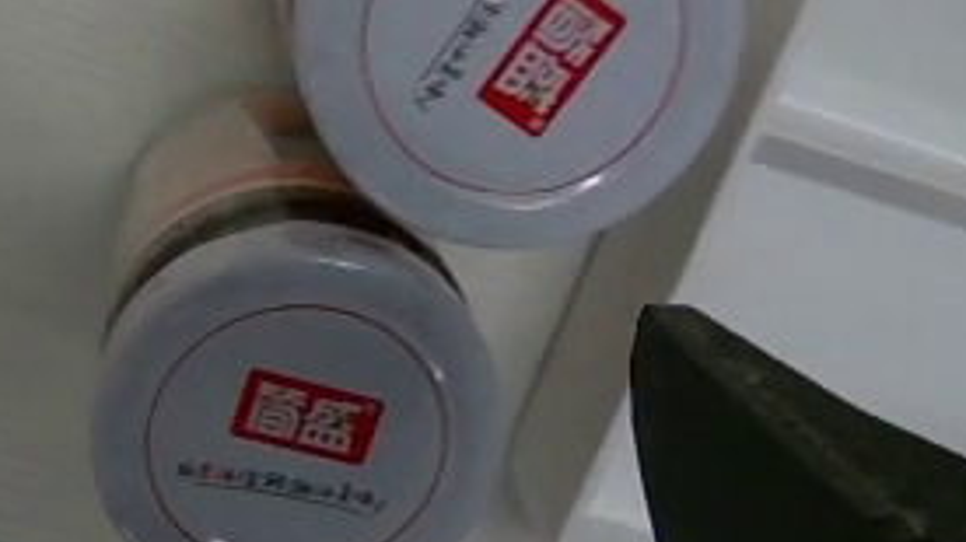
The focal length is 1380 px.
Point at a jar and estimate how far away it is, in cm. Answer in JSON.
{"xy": [299, 410], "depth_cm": 19.9}
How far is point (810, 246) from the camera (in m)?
0.29
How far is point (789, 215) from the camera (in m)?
0.29
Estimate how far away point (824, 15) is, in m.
0.28
